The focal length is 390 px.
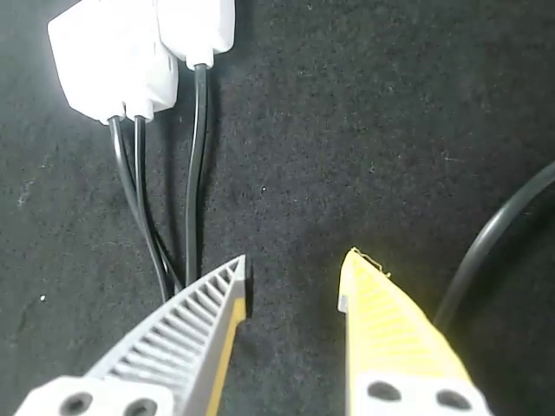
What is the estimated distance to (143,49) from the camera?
158 mm

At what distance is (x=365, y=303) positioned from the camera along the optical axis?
10.4 centimetres

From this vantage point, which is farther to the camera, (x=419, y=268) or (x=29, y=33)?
(x=29, y=33)

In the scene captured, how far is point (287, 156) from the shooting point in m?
0.159

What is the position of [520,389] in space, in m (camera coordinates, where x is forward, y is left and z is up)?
(0.121, -0.078, -0.058)

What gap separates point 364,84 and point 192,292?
0.337 ft

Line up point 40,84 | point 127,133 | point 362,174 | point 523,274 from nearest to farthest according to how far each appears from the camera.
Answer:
1. point 523,274
2. point 362,174
3. point 127,133
4. point 40,84

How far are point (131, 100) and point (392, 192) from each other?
0.355 feet

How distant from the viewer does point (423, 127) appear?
0.473 ft

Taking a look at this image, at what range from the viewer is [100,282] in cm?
17.8

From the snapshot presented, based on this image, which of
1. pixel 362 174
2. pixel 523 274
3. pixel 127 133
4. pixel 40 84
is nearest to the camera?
pixel 523 274

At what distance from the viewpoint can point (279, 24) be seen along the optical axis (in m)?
0.170

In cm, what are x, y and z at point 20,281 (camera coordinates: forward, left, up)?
(19.2, 12.0, -3.8)

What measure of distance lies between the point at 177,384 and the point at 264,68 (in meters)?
0.132

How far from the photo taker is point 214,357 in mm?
92

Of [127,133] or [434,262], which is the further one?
[127,133]

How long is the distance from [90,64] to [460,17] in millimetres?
145

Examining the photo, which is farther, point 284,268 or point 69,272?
point 69,272

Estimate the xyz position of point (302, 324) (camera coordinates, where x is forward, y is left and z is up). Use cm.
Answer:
(14.6, -1.3, -4.5)

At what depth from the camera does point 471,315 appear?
5.08 inches

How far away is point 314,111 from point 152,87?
6.6 cm

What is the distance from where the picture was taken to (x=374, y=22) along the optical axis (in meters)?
0.157
